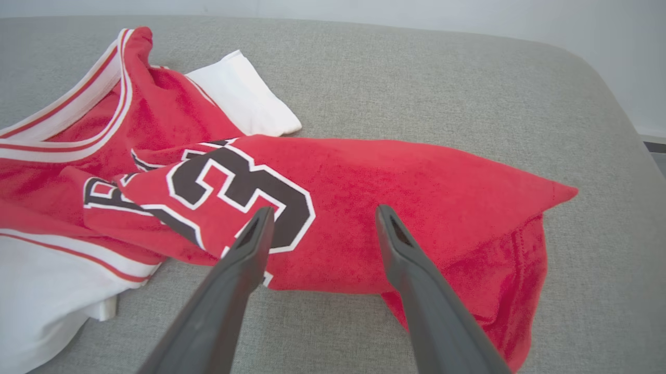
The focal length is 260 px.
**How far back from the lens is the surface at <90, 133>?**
I'd estimate 21.4 cm.

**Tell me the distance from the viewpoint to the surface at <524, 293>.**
That's 16.8 cm.

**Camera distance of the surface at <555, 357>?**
It's 16.0 cm away.

